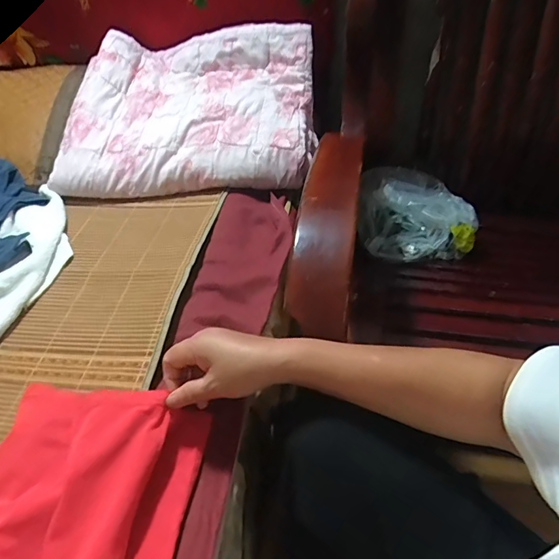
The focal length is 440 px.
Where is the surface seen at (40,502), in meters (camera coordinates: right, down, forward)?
(-0.214, 0.200, 0.396)

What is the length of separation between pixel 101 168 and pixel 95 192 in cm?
4.2

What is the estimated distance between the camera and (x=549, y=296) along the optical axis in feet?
2.41

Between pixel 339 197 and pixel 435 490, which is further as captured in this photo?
pixel 339 197

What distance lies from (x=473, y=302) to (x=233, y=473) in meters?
0.49

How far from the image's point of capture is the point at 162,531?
39.5 cm

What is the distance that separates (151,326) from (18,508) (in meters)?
0.22

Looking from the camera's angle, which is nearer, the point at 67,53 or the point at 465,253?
the point at 465,253

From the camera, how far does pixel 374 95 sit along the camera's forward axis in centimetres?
93.3

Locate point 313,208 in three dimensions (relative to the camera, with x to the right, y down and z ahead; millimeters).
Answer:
(41, -87, 544)

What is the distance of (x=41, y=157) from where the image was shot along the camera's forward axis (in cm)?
81.7

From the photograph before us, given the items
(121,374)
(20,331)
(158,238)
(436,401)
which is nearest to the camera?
(436,401)

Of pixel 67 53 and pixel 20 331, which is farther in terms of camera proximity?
pixel 67 53

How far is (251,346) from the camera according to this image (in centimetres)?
42.9

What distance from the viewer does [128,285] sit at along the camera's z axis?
59.9 centimetres

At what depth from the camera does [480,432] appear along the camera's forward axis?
1.301 feet

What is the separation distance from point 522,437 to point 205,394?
10.77 inches

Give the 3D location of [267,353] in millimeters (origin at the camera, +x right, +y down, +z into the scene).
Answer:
(-11, 70, 420)

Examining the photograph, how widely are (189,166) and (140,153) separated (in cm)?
9.0

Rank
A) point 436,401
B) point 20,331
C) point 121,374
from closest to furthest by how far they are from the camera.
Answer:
point 436,401 → point 121,374 → point 20,331

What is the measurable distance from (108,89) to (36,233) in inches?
12.46

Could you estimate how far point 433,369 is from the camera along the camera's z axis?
1.305 feet

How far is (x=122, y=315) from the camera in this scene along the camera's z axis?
56.3 centimetres
